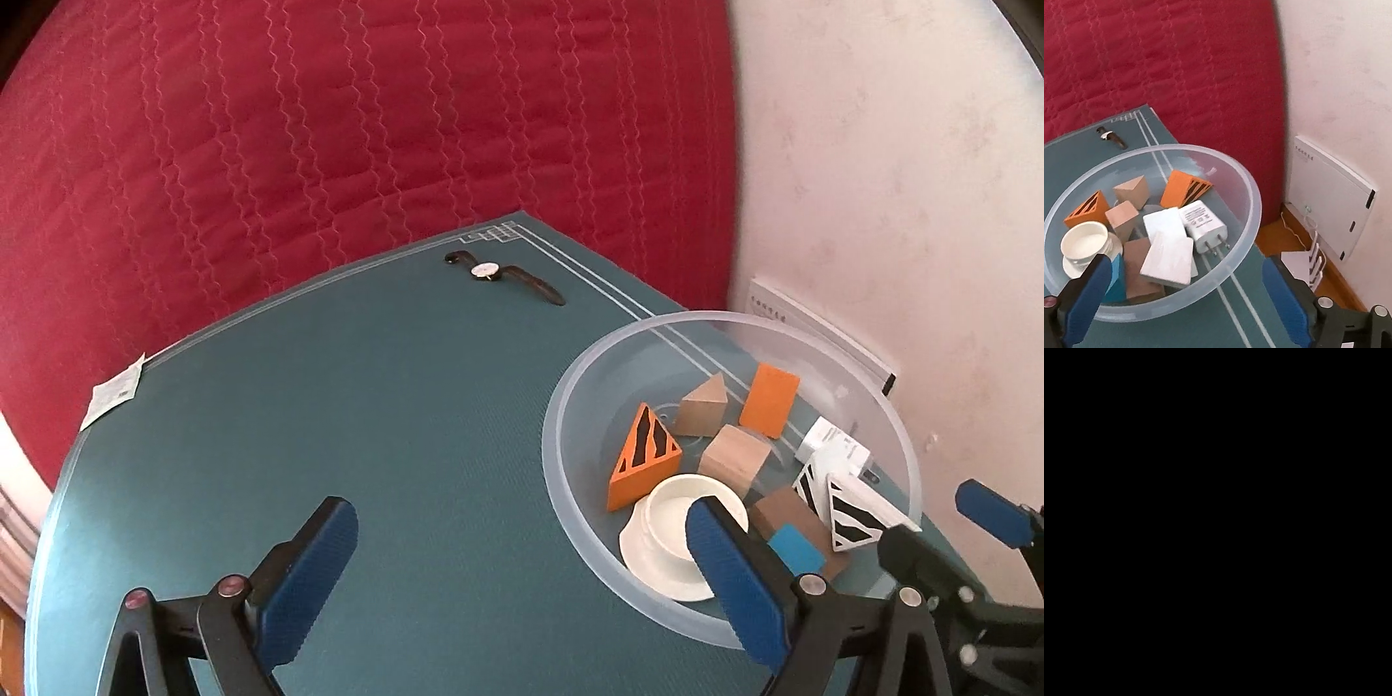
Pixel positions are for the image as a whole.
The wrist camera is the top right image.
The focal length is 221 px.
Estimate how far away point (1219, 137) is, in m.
0.732
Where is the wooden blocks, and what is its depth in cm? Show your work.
Location: (1132, 190)
Endpoints: (1117, 202), (1149, 189)
Size in pixels = √((1149 − 1117)² + (202 − 189)²) = 35 px
Real size ≈ 3.9 cm
Depth = focal length × real size / size in pixels = 221 × 3.9 / 35 = 24.6 cm
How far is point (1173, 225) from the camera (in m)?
0.173
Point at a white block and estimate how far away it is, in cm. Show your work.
Location: (1169, 258)
Endpoints: (1147, 254), (1190, 264)
Size in pixels = √((1190 − 1147)² + (264 − 254)²) = 44 px
Real size ≈ 2.9 cm
Depth = focal length × real size / size in pixels = 221 × 2.9 / 44 = 14.6 cm
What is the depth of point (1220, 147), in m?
0.754
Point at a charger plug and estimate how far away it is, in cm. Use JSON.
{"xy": [1203, 226], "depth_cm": 18.2}
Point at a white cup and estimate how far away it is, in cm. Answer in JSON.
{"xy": [1086, 244], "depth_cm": 19.0}
